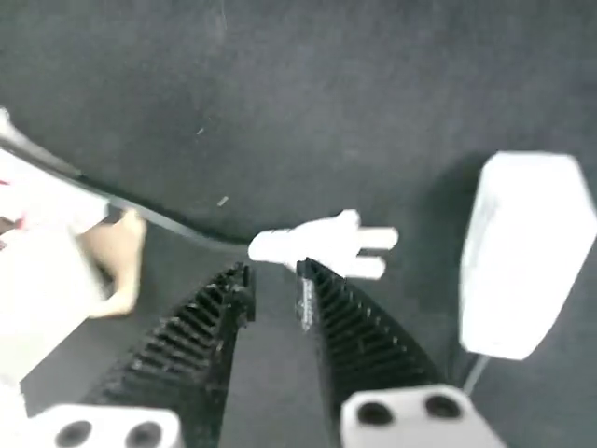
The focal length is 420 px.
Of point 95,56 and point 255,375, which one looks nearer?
point 95,56

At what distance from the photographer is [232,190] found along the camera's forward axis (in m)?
0.155

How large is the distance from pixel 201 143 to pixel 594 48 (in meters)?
0.115

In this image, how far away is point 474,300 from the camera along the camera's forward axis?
4.78 inches

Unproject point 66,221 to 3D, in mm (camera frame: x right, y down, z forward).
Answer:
(-102, 2, 192)

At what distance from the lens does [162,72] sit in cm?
13.9

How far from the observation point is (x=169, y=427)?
73 millimetres

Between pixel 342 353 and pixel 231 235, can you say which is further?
pixel 231 235

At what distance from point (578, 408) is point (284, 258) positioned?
4.76 inches

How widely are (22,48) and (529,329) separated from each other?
19.0cm

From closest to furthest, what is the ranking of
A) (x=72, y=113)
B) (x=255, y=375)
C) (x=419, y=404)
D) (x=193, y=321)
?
(x=419, y=404) < (x=193, y=321) < (x=72, y=113) < (x=255, y=375)

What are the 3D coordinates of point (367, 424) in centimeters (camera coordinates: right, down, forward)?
(1.3, 3.6, 7.5)

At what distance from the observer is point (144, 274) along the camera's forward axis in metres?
0.198

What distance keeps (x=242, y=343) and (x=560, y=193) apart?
0.477 ft

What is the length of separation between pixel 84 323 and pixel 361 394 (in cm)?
20.5

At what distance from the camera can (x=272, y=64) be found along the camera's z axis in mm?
126

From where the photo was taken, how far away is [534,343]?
121 mm

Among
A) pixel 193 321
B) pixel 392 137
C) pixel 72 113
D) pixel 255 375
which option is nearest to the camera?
pixel 193 321

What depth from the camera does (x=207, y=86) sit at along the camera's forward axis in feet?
0.448

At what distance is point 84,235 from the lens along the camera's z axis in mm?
197

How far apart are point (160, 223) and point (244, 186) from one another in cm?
4.6

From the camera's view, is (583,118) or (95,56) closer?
(583,118)

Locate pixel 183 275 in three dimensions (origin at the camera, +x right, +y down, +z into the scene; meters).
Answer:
(-0.049, 0.026, 0.188)
